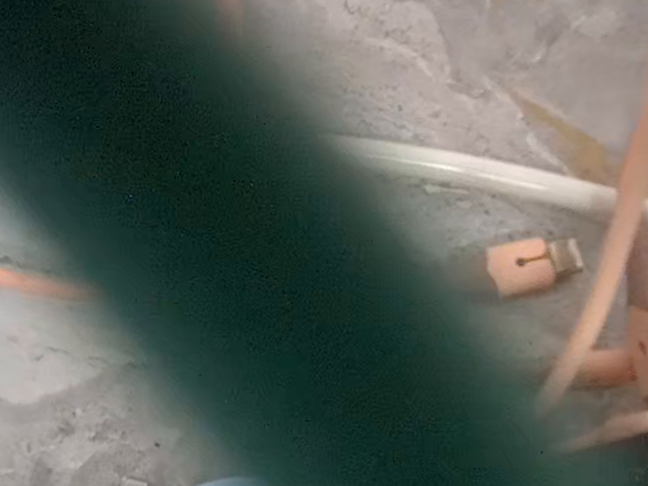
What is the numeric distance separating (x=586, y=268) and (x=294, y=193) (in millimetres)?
69

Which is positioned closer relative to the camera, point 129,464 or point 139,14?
point 129,464

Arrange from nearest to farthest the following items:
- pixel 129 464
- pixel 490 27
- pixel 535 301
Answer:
pixel 129 464, pixel 535 301, pixel 490 27

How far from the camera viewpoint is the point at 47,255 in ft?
0.486

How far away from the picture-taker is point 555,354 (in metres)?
0.152

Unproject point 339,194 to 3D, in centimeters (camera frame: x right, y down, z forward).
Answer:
(0.3, -0.9, 16.0)

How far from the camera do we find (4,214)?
150 millimetres

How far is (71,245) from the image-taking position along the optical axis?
150 millimetres

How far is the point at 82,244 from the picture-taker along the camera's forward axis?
150mm

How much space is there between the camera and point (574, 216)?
165 millimetres

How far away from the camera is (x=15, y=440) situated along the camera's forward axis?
13.3 cm

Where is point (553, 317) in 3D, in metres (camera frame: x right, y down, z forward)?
(0.051, 0.017, 0.156)

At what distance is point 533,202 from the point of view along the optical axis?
160mm

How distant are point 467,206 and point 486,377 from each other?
0.125ft

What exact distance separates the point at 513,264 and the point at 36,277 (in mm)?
102

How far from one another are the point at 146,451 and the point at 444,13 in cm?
12.4

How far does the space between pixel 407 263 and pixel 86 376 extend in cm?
7.5

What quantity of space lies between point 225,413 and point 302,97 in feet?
0.242

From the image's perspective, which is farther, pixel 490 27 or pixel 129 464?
pixel 490 27

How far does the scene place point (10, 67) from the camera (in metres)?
0.163

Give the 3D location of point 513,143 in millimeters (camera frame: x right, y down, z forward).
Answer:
(44, -21, 170)

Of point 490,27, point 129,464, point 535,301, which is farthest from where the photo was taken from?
point 490,27
